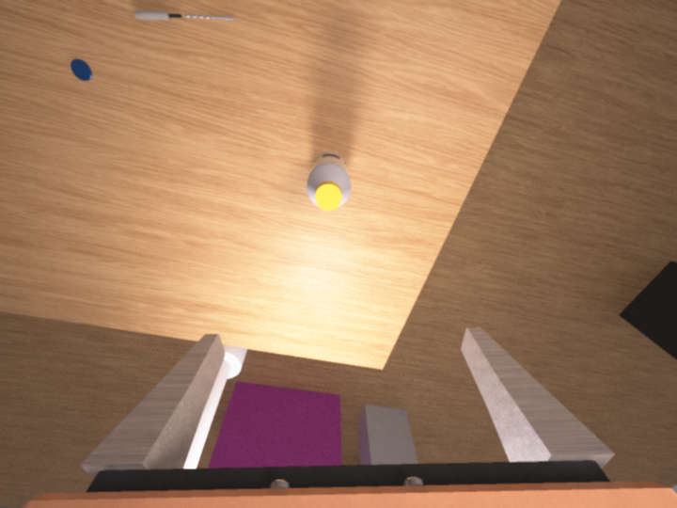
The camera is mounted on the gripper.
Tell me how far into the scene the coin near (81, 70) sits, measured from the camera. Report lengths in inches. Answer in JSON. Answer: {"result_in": 13.7}
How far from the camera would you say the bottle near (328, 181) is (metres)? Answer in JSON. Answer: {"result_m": 0.315}
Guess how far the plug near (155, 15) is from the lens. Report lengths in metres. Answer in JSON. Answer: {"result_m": 0.319}
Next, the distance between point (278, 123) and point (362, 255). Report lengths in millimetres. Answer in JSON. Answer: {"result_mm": 243}
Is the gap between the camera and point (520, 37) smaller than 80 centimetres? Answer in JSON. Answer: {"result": true}
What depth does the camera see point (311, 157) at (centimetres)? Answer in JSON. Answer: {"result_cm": 40.7}
